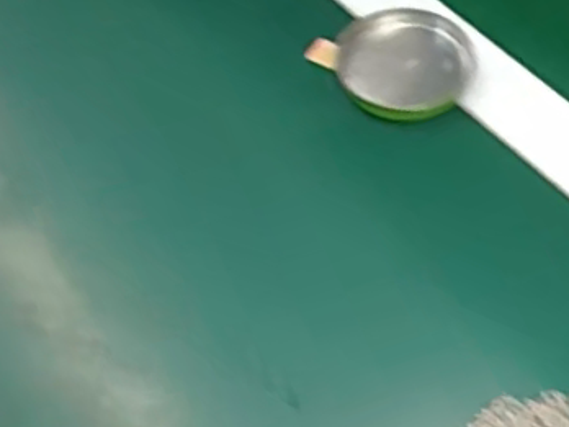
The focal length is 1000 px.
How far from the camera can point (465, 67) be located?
48.7cm

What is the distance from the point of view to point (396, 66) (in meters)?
0.49

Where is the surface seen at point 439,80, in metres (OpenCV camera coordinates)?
(0.077, -0.066, 0.493)

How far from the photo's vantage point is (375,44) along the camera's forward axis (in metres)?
0.50

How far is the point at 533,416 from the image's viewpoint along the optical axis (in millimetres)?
380

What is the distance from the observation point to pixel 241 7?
0.62 meters

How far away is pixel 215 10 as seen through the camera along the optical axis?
0.64 metres

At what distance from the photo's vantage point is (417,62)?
0.49 metres

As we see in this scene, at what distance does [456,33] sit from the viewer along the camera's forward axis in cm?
48.5

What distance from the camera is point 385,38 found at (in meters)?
0.49
